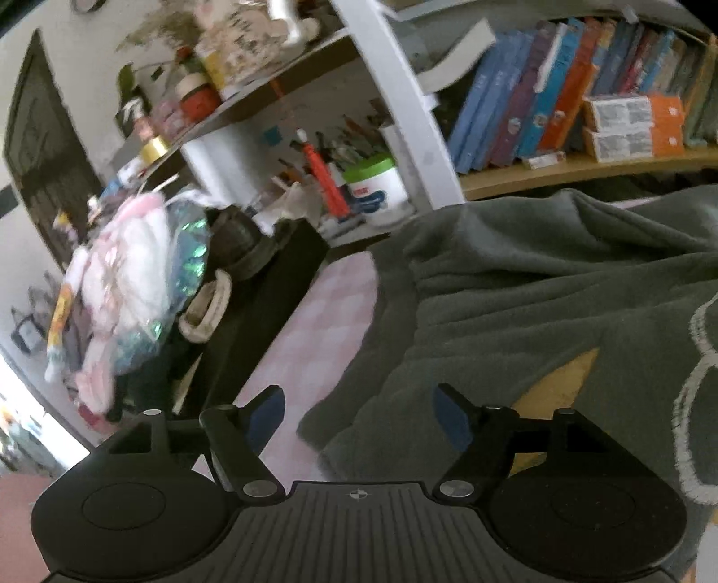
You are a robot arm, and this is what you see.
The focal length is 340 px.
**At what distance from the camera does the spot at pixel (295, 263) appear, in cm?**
45.9 centimeters

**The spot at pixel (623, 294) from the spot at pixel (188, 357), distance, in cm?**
44.2 centimeters

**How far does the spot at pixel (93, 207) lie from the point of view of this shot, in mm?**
708 millimeters

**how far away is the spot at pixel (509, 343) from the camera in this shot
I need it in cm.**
19.1 centimeters

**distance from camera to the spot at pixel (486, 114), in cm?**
36.7 centimeters

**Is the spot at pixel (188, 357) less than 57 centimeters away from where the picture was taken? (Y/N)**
Y

